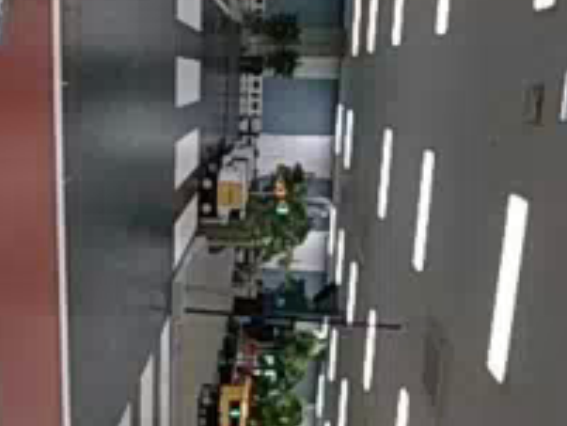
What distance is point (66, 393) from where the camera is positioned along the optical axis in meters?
3.370

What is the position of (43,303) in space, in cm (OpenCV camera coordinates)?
(-121.3, 46.0, 295.2)

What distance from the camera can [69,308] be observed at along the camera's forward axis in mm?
3340

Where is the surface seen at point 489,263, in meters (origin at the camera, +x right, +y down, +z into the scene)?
(1.454, 0.365, 4.717)

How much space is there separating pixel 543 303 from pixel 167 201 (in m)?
3.929

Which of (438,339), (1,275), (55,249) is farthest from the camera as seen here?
(438,339)

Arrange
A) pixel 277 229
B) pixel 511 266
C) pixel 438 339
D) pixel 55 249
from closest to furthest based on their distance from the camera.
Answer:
pixel 55 249 → pixel 511 266 → pixel 438 339 → pixel 277 229

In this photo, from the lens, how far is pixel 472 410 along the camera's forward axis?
15.833 feet

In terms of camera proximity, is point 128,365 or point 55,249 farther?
point 128,365

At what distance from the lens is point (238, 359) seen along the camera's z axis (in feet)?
32.622

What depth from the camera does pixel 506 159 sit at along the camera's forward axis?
14.843ft

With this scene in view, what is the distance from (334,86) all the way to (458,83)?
6.523 m

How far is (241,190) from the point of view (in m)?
9.330

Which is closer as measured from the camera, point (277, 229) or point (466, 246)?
point (466, 246)

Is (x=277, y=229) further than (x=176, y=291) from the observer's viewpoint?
Yes

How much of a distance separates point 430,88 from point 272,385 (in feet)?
17.297

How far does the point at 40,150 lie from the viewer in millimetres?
2791

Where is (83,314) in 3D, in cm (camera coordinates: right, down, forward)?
(-123.7, 62.9, 363.9)

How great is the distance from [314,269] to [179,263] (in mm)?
4267

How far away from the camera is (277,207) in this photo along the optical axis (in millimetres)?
9953

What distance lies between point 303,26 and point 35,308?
1013.0cm

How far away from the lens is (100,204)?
390.2 cm

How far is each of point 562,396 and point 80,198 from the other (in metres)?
2.857
